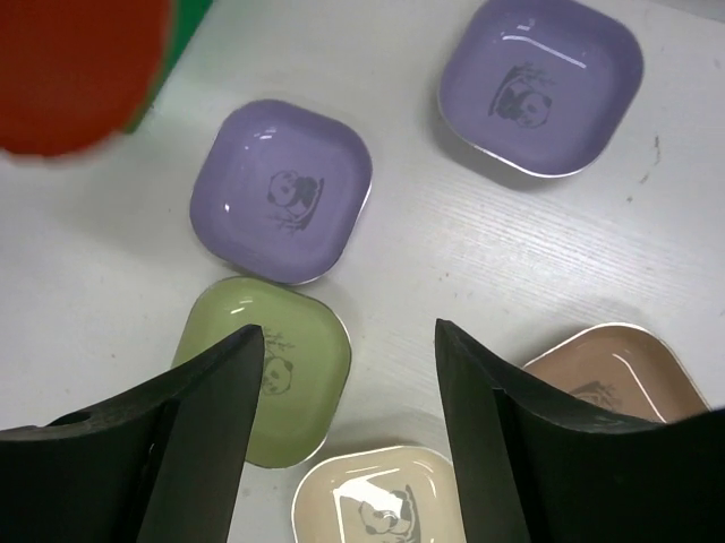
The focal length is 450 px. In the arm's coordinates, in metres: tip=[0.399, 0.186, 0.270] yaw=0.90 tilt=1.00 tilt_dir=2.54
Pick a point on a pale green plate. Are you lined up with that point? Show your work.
Pale green plate: pixel (308, 355)
Where the gripper would land if lowered vertically: (391, 331)
Gap right in the image ~ -0.072 m
Gap up in the image ~ -0.020 m
Image right, in the arm's axes = (cos(yaw), sin(yaw)) = (cos(0.90), sin(0.90)) = (0.622, 0.783)
Image up, in the arm's axes = (-sin(yaw), cos(yaw)) = (-0.783, 0.622)
Move = gap right * image right + gap up * image up = -0.072 * (0.622, 0.783) + (-0.020) * (-0.783, 0.622) = (-0.029, -0.069) m
New position = tip + move = (0.399, 0.186) + (-0.029, -0.069) = (0.370, 0.117) m
Length of the move = sqrt((-0.029)**2 + (-0.069)**2) = 0.075 m
Lined up (within 0.02 m)? 0.075 >= 0.02, so no
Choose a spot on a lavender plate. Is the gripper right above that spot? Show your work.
Lavender plate: pixel (542, 76)
Where the gripper would land if lowered vertically: (391, 331)
Gap right in the image ~ 0.137 m
Gap up in the image ~ 0.217 m
Image right, in the arm's axes = (cos(yaw), sin(yaw)) = (cos(0.90), sin(0.90)) = (0.622, 0.783)
Image up, in the arm's axes = (-sin(yaw), cos(yaw)) = (-0.783, 0.622)
Move = gap right * image right + gap up * image up = 0.137 * (0.622, 0.783) + 0.217 * (-0.783, 0.622) = (-0.085, 0.242) m
New position = tip + move = (0.399, 0.186) + (-0.085, 0.242) = (0.314, 0.428) m
Length of the move = sqrt((-0.085)**2 + 0.242**2) = 0.256 m
Lined up (within 0.02 m)? 0.256 >= 0.02, so no
